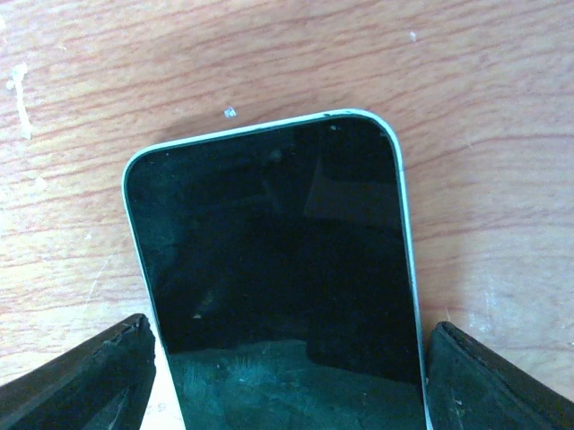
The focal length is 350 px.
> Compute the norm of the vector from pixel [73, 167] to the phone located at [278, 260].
About 68 mm, straight-line.
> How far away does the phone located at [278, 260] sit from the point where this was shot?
Around 89 mm.
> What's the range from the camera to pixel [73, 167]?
I'd estimate 103 mm.
